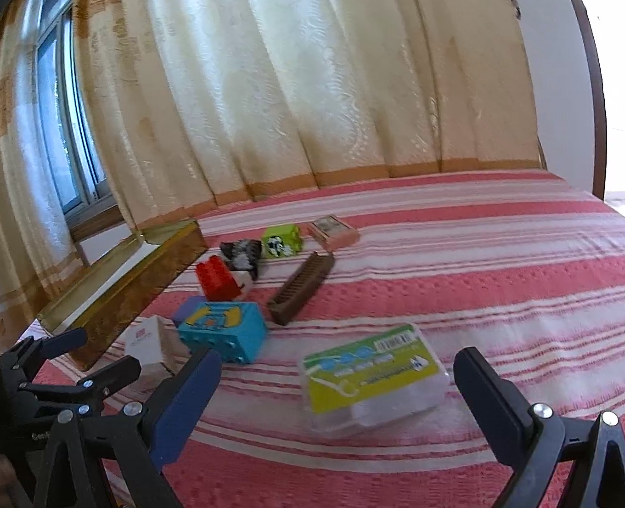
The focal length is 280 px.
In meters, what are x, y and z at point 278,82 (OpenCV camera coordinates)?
(-0.075, -0.339, 0.483)

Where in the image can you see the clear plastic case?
(373,381)

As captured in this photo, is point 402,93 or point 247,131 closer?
point 402,93

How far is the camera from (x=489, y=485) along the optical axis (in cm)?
7.8

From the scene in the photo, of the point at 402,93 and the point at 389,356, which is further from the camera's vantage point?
the point at 402,93

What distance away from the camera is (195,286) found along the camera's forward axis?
33.3 centimetres

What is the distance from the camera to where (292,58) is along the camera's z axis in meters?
0.459

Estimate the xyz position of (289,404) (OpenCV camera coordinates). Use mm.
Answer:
(-16, 94, 159)

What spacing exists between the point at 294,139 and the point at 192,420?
21.44 inches

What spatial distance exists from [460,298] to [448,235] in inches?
4.48

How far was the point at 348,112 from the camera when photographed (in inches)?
19.40

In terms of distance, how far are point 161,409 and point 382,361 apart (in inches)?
4.52

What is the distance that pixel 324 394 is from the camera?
0.437 feet

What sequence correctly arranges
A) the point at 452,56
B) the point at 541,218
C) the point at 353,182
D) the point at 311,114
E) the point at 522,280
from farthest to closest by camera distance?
the point at 353,182
the point at 311,114
the point at 452,56
the point at 541,218
the point at 522,280

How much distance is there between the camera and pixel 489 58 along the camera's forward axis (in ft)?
1.190

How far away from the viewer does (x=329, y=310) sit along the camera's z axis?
234mm

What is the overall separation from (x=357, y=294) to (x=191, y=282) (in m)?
0.222

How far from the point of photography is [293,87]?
1.626 feet
